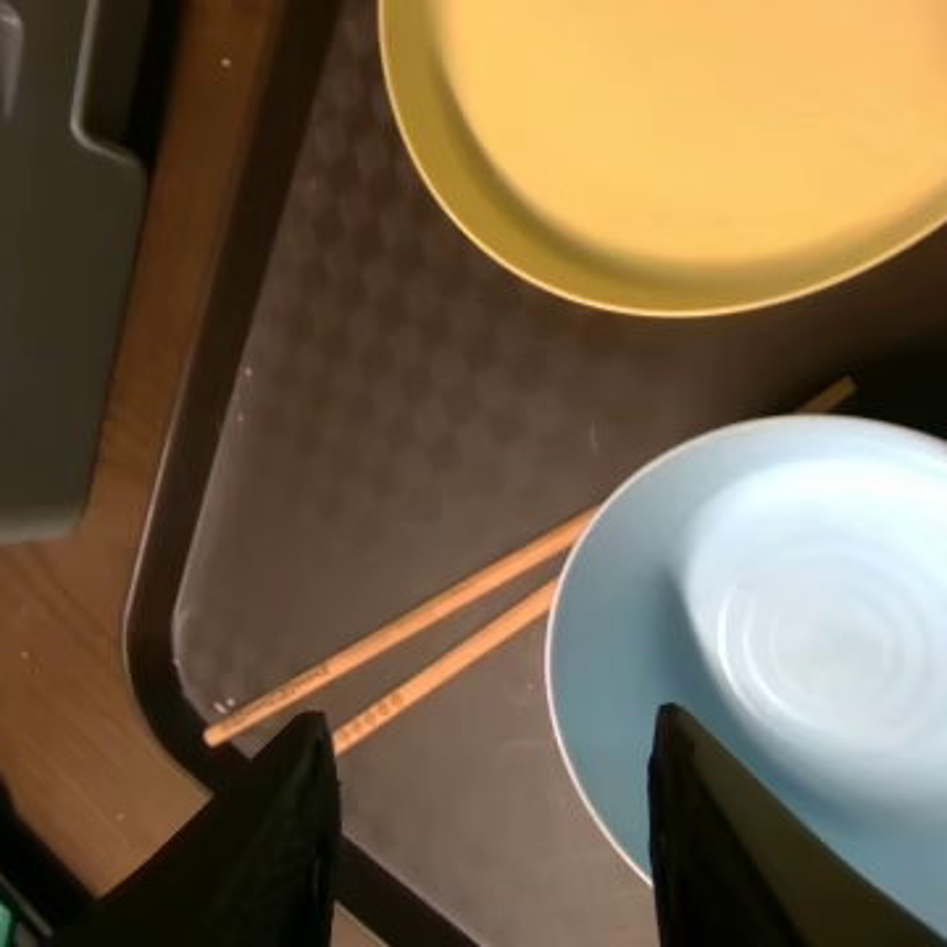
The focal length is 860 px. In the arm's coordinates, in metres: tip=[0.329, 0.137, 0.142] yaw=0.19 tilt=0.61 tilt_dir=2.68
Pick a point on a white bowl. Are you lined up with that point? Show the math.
White bowl: at (832, 590)
Where the gripper would land if it went straight down: (750, 569)
Offset right in the image ≈ 0.020 m
Offset up in the image ≈ -0.004 m
Image right, in the arm's axes = (cos(yaw), sin(yaw)) = (cos(0.19), sin(0.19)) = (0.982, 0.189)
Image up, in the arm's axes = (-sin(yaw), cos(yaw)) = (-0.189, 0.982)
Move = offset right × image right + offset up × image up = 0.020 × (0.982, 0.189) + (-0.004) × (-0.189, 0.982) = (0.020, 0.000) m
Goal = tip + move = (0.329, 0.137) + (0.020, 0.000) = (0.349, 0.137) m
Length of the move = √(0.020² + 0.000²) = 0.02000 m
Lined up (within 0.02 m)? 0.02000 ≥ 0.02, so no
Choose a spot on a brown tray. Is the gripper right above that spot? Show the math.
Brown tray: at (422, 406)
Where the gripper would land if it went straight down: (750, 569)
Offset right in the image ≈ -0.105 m
Offset up in the image ≈ 0.042 m
Image right, in the arm's axes = (cos(yaw), sin(yaw)) = (cos(0.19), sin(0.19)) = (0.982, 0.189)
Image up, in the arm's axes = (-sin(yaw), cos(yaw)) = (-0.189, 0.982)
Move = offset right × image right + offset up × image up = -0.105 × (0.982, 0.189) + 0.042 × (-0.189, 0.982) = (-0.111, 0.021) m
Goal = tip + move = (0.329, 0.137) + (-0.111, 0.021) = (0.218, 0.158) m
Length of the move = √((-0.111)² + 0.021²) = 0.113 m
Lined up (within 0.02 m)? 0.113 ≥ 0.02, so no
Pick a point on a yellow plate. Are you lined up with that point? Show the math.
Yellow plate: at (698, 153)
Where the gripper would land if it went straight down: (750, 569)
Offset right in the image ≈ -0.017 m
Offset up in the image ≈ 0.108 m
Image right, in the arm's axes = (cos(yaw), sin(yaw)) = (cos(0.19), sin(0.19)) = (0.982, 0.189)
Image up, in the arm's axes = (-sin(yaw), cos(yaw)) = (-0.189, 0.982)
Move = offset right × image right + offset up × image up = -0.017 × (0.982, 0.189) + 0.108 × (-0.189, 0.982) = (-0.037, 0.103) m
Goal = tip + move = (0.329, 0.137) + (-0.037, 0.103) = (0.292, 0.240) m
Length of the move = √((-0.037)² + 0.103²) = 0.109 m
Lined up (within 0.02 m)? 0.109 ≥ 0.02, so no
